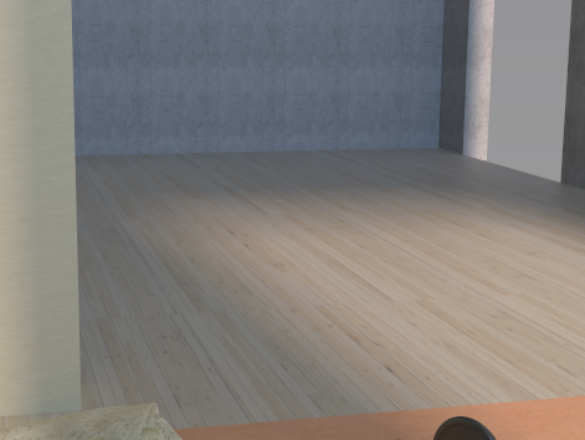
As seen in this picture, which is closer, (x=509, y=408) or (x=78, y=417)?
(x=78, y=417)

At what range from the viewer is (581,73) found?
6.52m

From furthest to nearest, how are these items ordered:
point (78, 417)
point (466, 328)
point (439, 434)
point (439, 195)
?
point (439, 195) → point (466, 328) → point (439, 434) → point (78, 417)

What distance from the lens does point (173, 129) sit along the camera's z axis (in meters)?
8.00

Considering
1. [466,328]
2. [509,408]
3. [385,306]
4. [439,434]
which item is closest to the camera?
[439,434]

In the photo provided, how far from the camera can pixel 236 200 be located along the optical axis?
597 centimetres

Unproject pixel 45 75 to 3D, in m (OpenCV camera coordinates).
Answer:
(-0.58, -0.34, 2.58)

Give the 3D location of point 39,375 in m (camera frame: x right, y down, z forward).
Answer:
(-0.63, 0.39, 2.70)

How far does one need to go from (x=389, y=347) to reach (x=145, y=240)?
1.83 metres

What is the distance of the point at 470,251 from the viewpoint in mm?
4731

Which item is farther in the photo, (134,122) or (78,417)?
(134,122)

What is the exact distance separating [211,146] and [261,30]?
915 millimetres

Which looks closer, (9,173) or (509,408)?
(9,173)

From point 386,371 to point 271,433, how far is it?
23.2 inches

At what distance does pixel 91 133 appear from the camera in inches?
309

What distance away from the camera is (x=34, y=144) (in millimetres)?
2603

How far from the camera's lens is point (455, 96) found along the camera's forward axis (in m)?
8.25

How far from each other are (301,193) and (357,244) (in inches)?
56.7

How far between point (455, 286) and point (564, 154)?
2.91m

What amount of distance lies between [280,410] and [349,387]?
0.27 metres

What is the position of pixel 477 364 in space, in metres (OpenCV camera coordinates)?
(0.53, 0.42, 3.17)

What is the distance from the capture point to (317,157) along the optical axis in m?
7.90

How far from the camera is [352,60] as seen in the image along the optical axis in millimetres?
8270
